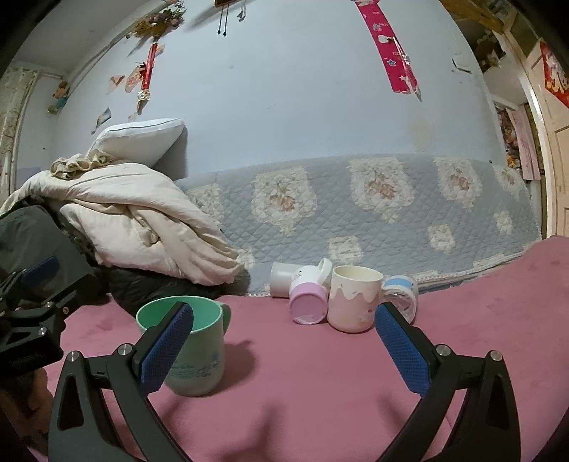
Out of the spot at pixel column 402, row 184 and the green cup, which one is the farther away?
The spot at pixel column 402, row 184 is more distant.
